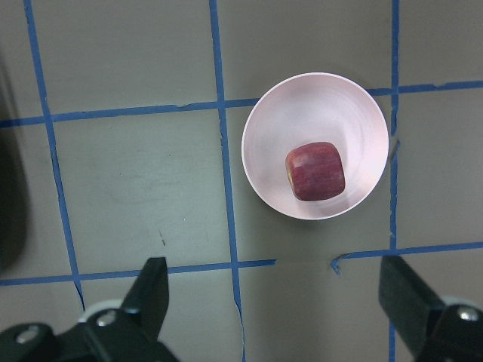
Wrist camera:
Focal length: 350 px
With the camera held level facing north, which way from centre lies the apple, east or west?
east

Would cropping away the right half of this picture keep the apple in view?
no

